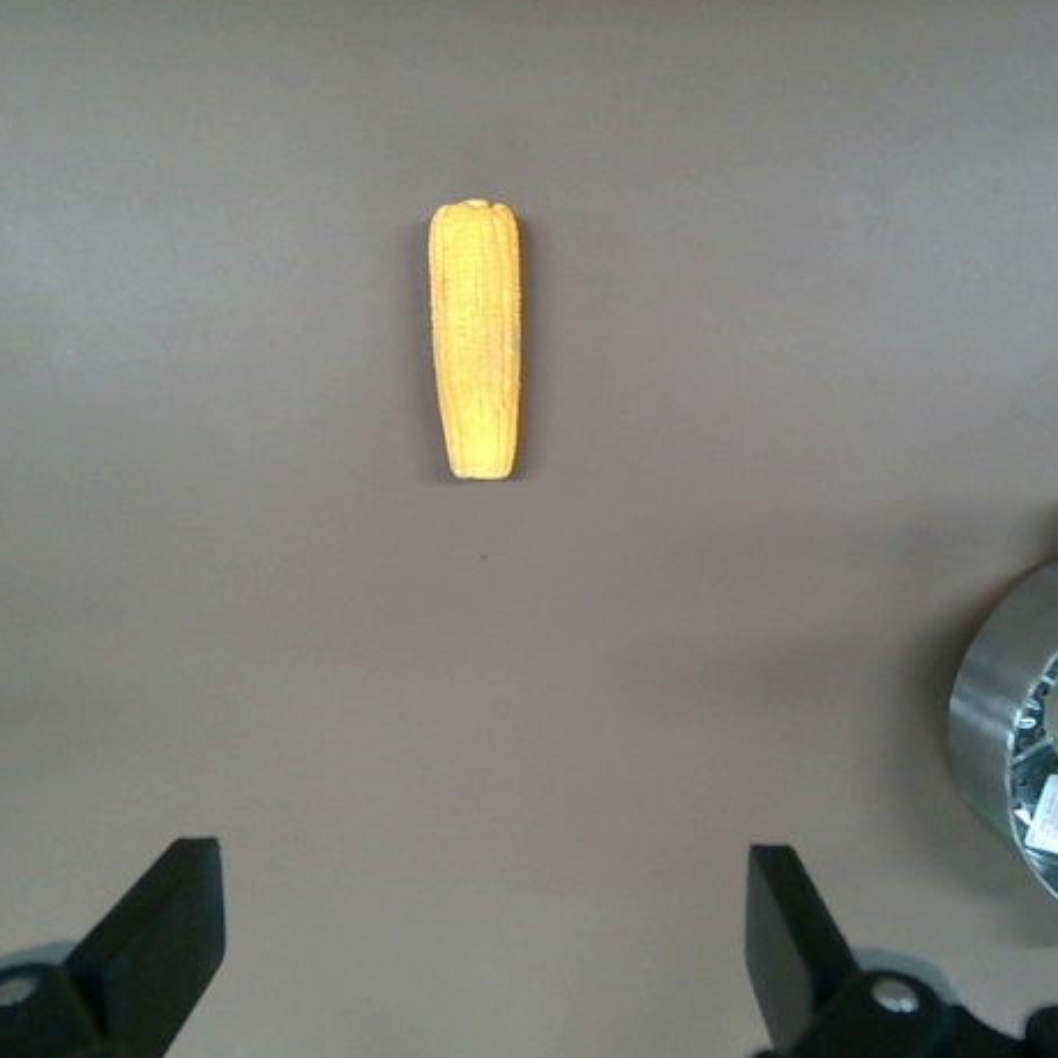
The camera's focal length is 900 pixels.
Question: Is the corn more than 2 cm wide, edge to edge? Answer yes or no.
Answer: Yes.

Question: Tell me how long the corn is, end to end.
Answer: The true length of the corn, not its pixel size, is 15.3 cm.

